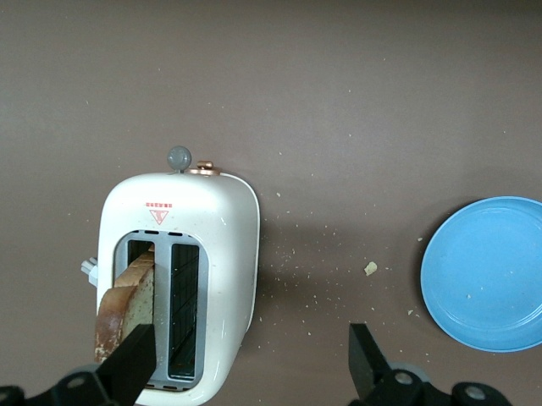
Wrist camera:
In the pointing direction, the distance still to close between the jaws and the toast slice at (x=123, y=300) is 83 mm.
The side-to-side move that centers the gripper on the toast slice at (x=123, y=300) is 105 mm left.
